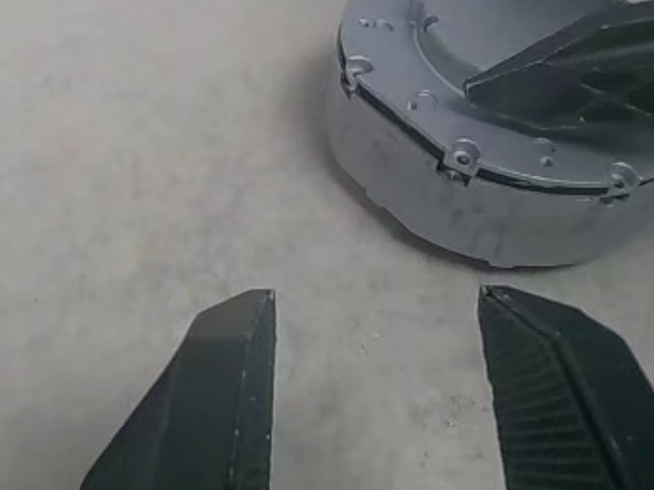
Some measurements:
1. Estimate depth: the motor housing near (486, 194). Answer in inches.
The camera is 5.9 inches from the motor housing near (486, 194).
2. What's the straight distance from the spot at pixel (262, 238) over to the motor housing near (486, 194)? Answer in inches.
That's roughly 1.9 inches.
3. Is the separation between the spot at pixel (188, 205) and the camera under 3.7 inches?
No.
